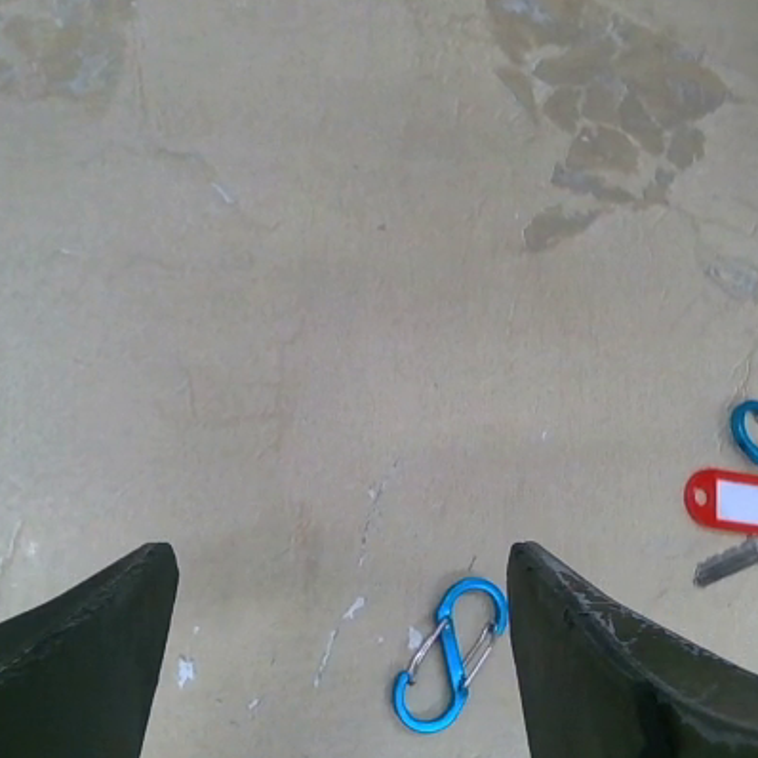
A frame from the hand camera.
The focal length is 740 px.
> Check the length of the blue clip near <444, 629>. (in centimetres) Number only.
5.2
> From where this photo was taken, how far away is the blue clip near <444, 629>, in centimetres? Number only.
23.6
